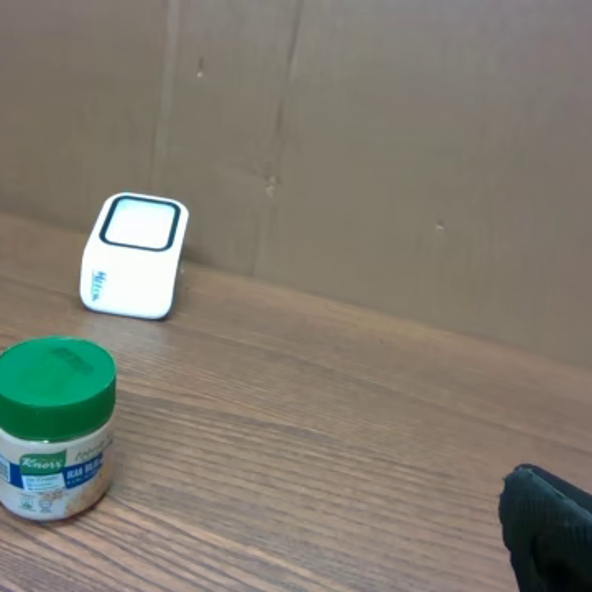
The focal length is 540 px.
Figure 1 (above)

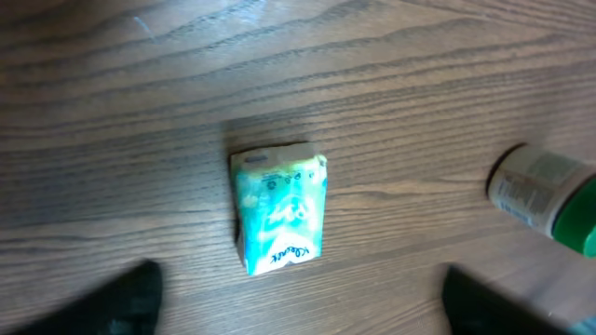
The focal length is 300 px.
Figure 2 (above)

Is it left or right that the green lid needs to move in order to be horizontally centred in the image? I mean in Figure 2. left
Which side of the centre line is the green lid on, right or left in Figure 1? left
